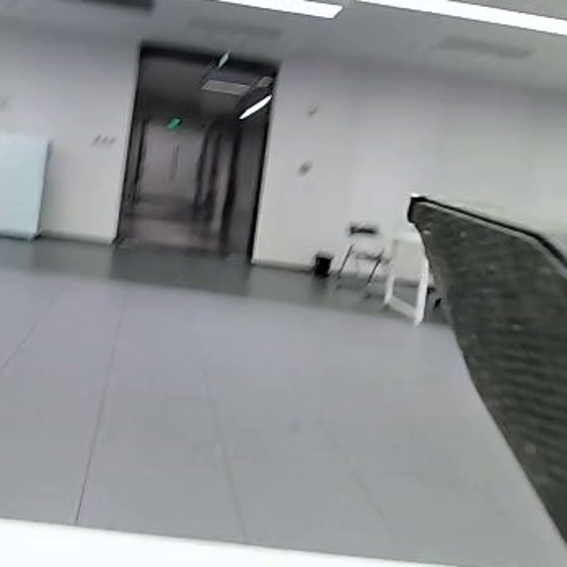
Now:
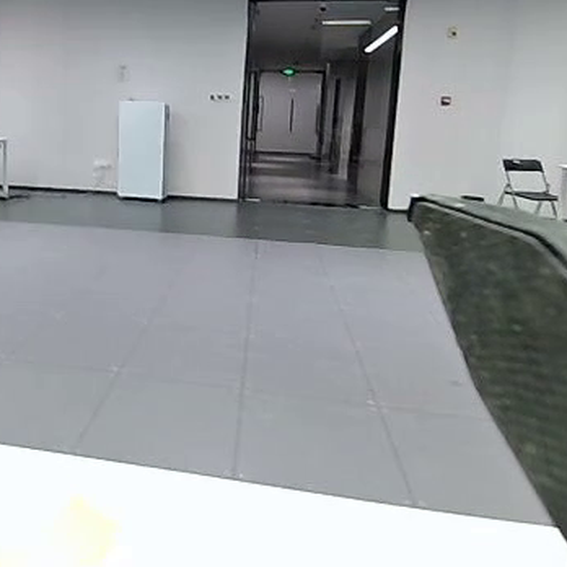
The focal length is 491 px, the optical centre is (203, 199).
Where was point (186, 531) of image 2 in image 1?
out of view
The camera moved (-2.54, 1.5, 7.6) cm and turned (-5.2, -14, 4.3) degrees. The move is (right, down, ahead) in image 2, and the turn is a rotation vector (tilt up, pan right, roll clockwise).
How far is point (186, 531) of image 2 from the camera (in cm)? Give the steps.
Match in image 1: out of view, so can't triangulate
Estimated depth ≈ 34.5 cm
